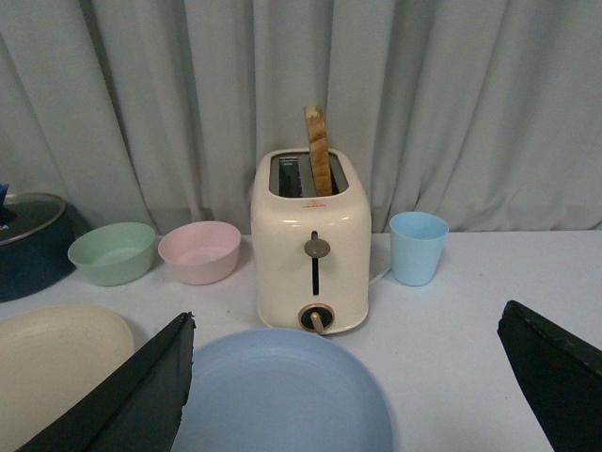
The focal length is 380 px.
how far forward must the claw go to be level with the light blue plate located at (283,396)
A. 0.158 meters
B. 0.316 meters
A
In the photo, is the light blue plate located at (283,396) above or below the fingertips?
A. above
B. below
B
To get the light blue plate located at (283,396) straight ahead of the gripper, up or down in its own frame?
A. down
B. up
A
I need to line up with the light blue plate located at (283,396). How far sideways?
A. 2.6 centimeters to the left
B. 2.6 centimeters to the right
A
